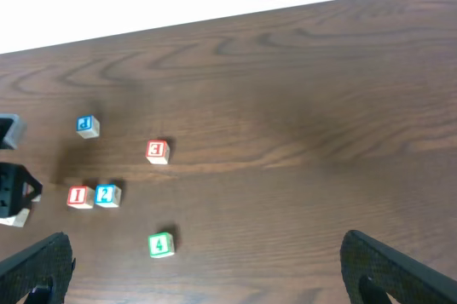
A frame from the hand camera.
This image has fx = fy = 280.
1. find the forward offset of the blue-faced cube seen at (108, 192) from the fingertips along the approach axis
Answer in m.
about 0.300m
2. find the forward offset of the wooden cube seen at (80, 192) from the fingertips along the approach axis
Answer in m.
about 0.304m
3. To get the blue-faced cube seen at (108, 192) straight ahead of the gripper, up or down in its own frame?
down
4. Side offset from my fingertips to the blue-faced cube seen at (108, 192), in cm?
left 15.0cm
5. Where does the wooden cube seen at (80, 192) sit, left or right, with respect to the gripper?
left
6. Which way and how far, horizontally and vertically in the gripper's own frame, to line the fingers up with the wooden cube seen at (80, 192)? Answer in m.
left 0.198m / down 0.174m
